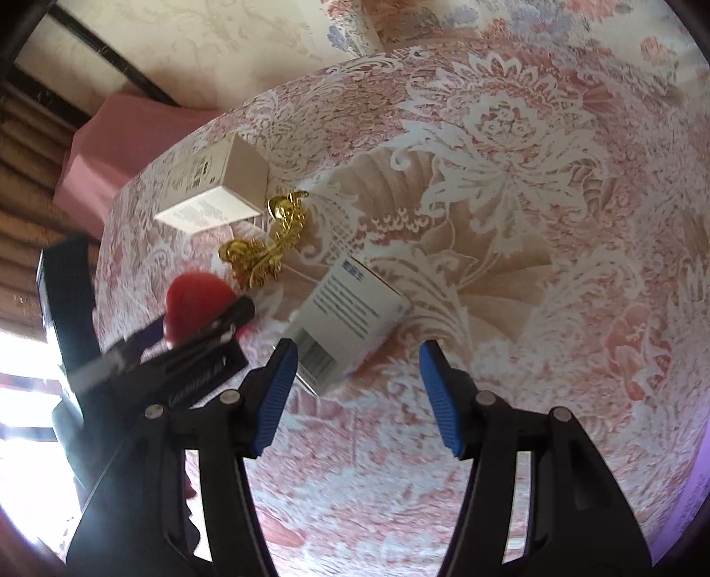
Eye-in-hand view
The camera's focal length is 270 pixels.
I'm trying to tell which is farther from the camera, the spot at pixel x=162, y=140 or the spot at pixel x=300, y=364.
The spot at pixel x=162, y=140.

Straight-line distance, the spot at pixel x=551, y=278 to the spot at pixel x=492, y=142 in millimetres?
Approx. 105 mm.

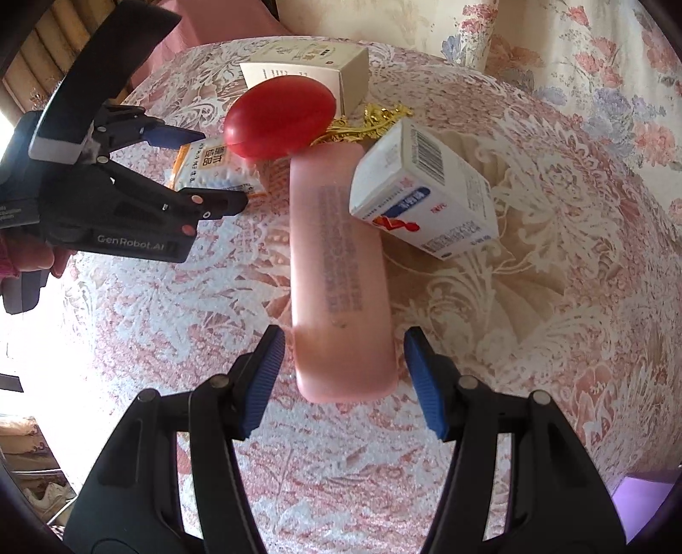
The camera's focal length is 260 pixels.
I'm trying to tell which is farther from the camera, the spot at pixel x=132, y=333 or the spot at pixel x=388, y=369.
The spot at pixel x=132, y=333.

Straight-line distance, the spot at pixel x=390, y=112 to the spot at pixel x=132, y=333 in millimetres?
Approx. 259 mm.

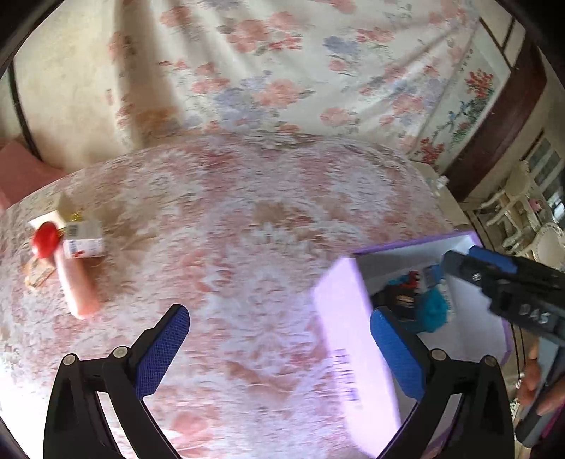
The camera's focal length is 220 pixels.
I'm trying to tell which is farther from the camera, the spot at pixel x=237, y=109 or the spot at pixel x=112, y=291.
The spot at pixel x=237, y=109.

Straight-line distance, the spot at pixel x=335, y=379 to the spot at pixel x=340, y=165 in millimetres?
Approx. 420 mm.

